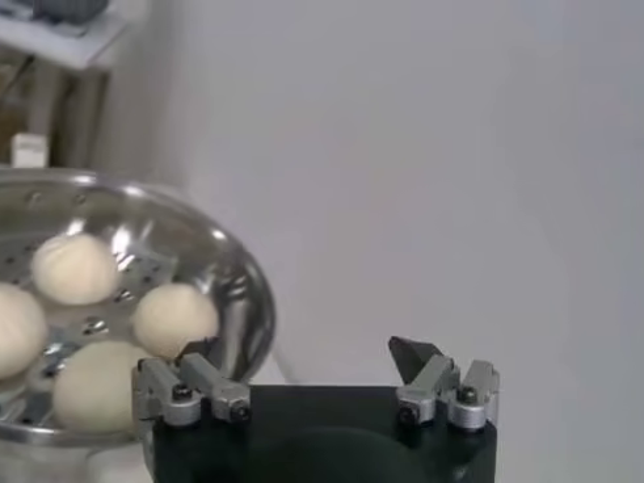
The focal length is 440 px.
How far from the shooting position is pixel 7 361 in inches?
10.86

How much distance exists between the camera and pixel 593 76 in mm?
365

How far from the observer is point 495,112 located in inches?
16.84

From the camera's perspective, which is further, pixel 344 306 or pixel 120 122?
pixel 120 122

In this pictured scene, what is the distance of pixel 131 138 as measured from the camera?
133.9 cm

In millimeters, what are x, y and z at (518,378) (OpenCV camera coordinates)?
(177, 124, 404)

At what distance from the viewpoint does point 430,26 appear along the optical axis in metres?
0.486

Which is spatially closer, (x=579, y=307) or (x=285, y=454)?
(x=285, y=454)

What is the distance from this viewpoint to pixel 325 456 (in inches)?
5.06

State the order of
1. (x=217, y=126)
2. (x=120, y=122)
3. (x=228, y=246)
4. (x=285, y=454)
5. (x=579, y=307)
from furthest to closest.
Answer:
(x=120, y=122), (x=217, y=126), (x=228, y=246), (x=579, y=307), (x=285, y=454)

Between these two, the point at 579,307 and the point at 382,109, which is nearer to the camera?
the point at 579,307

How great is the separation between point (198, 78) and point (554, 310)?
862mm

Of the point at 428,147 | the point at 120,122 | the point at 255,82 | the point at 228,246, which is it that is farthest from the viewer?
the point at 120,122

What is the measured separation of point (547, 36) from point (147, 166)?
1.089 meters

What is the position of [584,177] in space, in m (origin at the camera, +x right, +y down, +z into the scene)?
(0.212, -0.051, 0.368)

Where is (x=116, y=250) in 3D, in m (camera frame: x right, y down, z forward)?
(-0.215, 0.009, 0.438)

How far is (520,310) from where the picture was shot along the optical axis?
40.4 cm

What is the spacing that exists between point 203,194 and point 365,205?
490mm

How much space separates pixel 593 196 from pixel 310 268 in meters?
0.372

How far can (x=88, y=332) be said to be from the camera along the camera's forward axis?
34.4 cm

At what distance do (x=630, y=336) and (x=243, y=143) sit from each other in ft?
2.125

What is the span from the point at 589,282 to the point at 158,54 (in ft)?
3.899

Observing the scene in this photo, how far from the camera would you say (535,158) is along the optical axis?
398 millimetres
